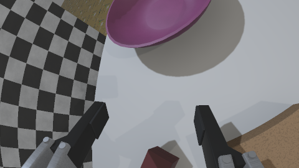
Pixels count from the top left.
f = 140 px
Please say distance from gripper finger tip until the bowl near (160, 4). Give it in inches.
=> 6.5 inches
